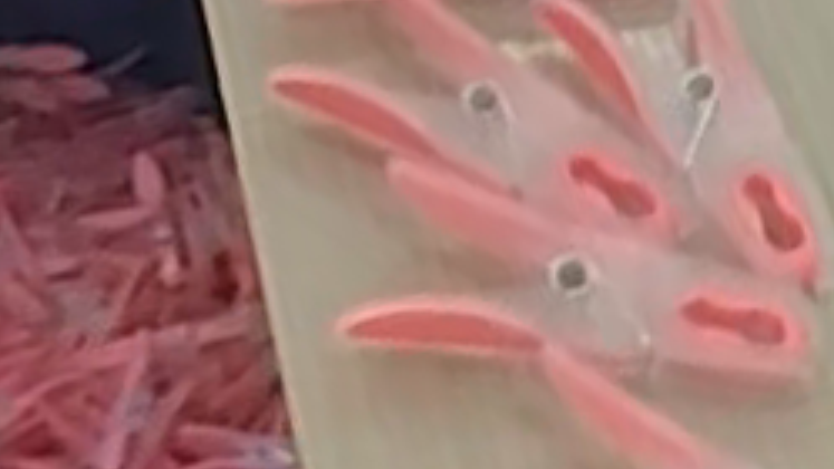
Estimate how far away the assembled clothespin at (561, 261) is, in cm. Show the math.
Edges: (391, 188), (813, 321)
Actual size: about 7.5 cm
Apparent size = sqrt((813 - 391)^2 + (321 - 188)^2) = 442 px
Focal length: about 2100 px
Depth = focal length * actual size / apparent size = 2100 * 7.5 / 442 = 35.6 cm
